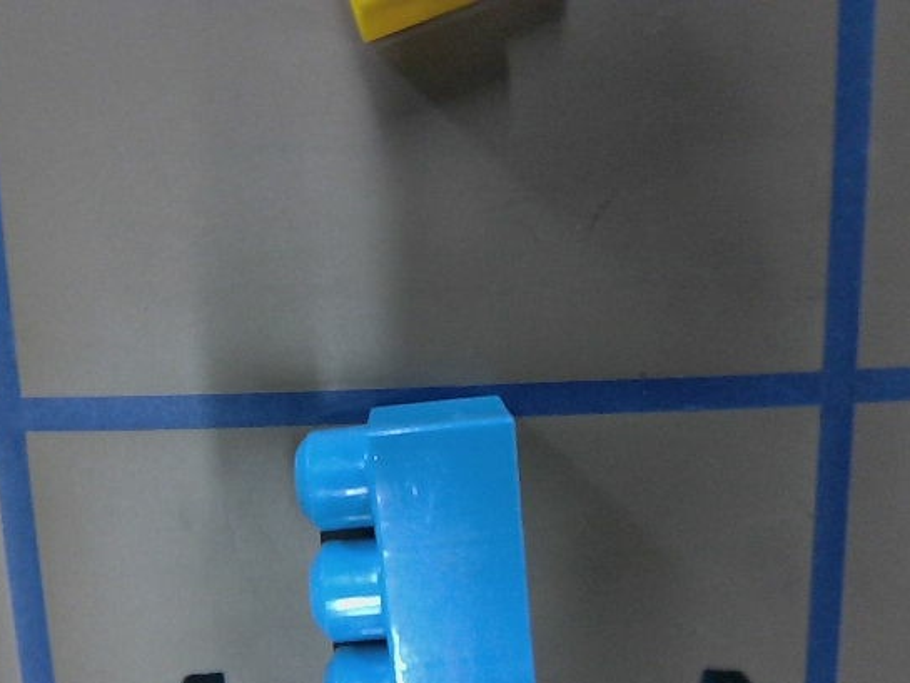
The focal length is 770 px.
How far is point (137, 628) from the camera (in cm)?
23.0
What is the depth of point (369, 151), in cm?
20.6
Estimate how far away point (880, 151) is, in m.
0.207
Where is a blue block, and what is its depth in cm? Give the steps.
Position in the image: (426, 600)
Endpoints: (310, 596), (525, 578)
Span in the image = √((525 - 310)² + (596 - 578)²) = 216 px
Real span ≈ 5.6 cm
Depth = focal length × real span / span in the image = 770 × 5.6 / 216 = 20.0 cm
